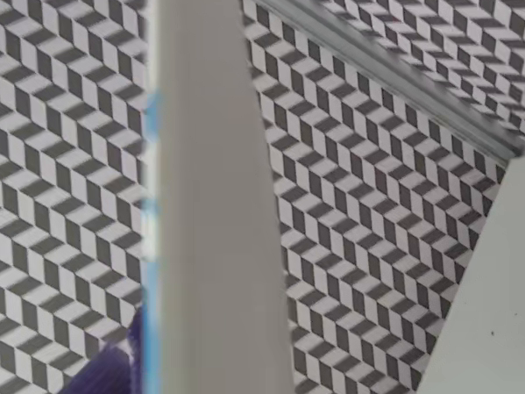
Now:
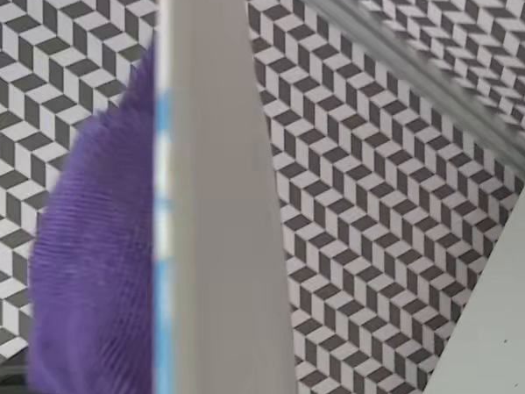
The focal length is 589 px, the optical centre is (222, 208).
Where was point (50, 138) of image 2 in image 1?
[20, 164]
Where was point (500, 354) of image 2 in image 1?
[487, 346]
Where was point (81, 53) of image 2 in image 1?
[47, 78]
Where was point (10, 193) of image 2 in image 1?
out of view
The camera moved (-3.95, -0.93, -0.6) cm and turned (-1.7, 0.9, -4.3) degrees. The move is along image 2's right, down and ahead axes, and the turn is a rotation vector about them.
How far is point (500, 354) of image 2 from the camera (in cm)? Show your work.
Same point in image 1: (487, 346)
Lens distortion: small, but non-square pixels can throw off triangulation
Depth ≈ 62.6 cm
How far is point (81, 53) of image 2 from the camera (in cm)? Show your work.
Same point in image 1: (47, 78)
Lens distortion: small, but non-square pixels can throw off triangulation
Depth ≈ 67.1 cm
